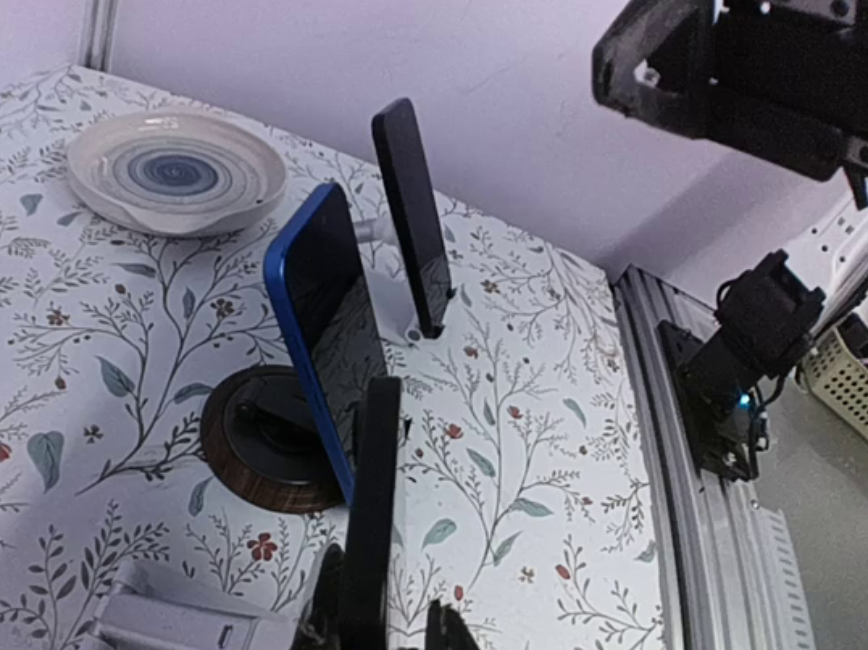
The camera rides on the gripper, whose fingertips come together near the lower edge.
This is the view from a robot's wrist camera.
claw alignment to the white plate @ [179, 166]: left: 6.8 inches, then up: 1.8 inches
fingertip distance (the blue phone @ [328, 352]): 5.1 inches
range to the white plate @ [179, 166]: 16.8 inches
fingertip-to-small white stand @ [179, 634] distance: 4.0 inches
